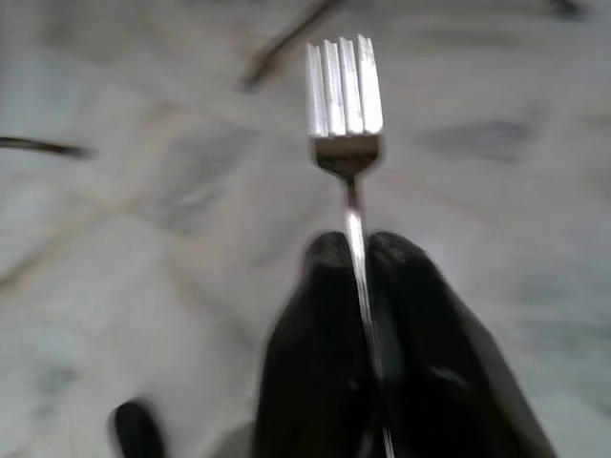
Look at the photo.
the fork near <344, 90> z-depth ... 12 centimeters
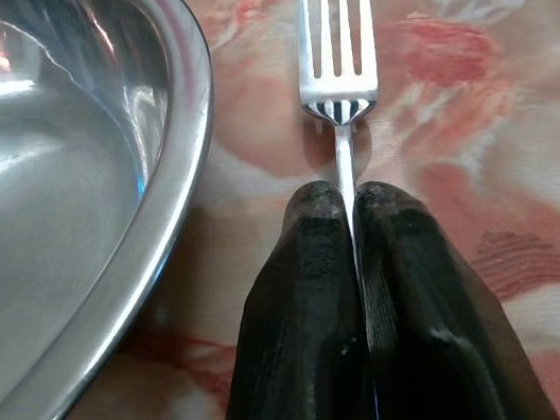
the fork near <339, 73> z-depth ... 13 centimeters
